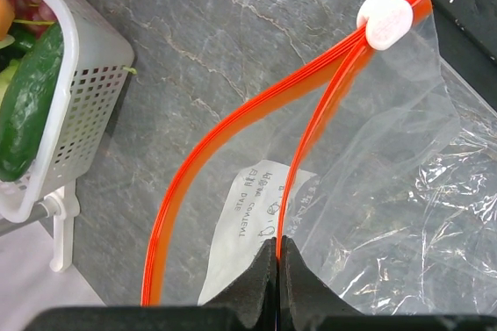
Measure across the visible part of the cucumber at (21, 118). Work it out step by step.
Real size ~ 14.8 cm
Opposite edges: (4, 180), (47, 30)
Size in pixels = sqrt((47 - 4)**2 + (180 - 30)**2) = 156 px
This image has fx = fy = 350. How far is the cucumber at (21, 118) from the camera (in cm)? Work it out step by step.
Depth = focal length * real size / size in pixels = 350 * 14.8 / 156 = 33.2 cm
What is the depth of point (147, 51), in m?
0.373
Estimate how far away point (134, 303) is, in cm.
61.1
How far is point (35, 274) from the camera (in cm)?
66.1
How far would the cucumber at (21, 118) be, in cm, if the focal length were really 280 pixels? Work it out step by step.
Depth = focal length * real size / size in pixels = 280 * 14.8 / 156 = 26.6 cm
